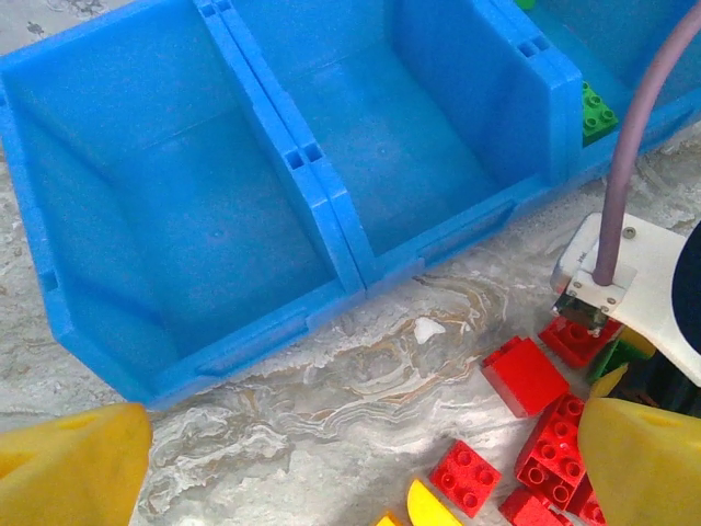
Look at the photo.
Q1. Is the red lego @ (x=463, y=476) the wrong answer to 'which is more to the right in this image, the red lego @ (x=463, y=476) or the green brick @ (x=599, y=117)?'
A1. yes

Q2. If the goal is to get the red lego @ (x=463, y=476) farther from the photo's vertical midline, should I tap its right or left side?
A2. left

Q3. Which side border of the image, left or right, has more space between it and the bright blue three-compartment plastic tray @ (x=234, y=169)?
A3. right

